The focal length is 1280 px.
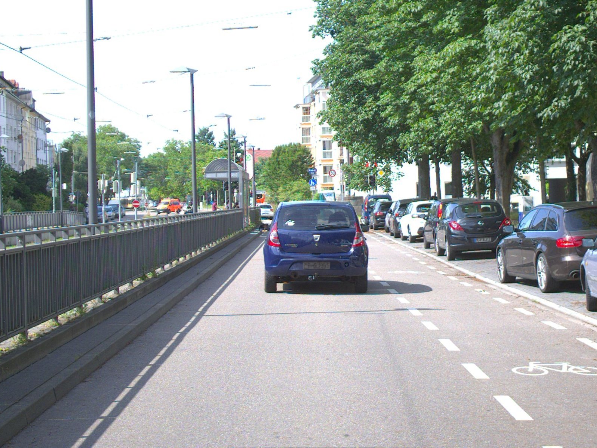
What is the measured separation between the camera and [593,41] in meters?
23.8

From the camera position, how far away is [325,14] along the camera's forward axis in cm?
6238

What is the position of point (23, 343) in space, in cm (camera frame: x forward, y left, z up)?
(1101, 236, -102)

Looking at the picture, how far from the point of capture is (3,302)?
1023 centimetres

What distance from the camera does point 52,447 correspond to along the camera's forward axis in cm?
795

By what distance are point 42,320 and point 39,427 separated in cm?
325

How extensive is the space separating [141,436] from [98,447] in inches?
13.7

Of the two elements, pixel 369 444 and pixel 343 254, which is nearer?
pixel 369 444

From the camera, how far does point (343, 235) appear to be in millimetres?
19833

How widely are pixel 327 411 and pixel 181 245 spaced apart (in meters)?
15.1

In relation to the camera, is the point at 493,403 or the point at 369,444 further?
the point at 493,403

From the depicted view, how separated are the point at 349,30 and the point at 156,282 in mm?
45230

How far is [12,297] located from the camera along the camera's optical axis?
34.5 feet

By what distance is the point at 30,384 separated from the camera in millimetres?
9701

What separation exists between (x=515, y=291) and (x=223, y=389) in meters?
12.3

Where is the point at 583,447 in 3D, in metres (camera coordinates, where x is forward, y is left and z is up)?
(7.98, -1.78, -1.39)

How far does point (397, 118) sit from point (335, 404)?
168 ft

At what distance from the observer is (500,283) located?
2385 cm

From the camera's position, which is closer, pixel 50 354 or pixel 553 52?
pixel 50 354

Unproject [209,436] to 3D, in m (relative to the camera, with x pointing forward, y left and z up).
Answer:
(8.23, 0.57, -1.35)

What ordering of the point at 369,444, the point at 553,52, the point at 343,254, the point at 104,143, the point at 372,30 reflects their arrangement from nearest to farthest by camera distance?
the point at 369,444 < the point at 104,143 < the point at 343,254 < the point at 553,52 < the point at 372,30

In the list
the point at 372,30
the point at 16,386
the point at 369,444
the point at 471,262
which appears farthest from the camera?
the point at 372,30

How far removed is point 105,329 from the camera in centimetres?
1391
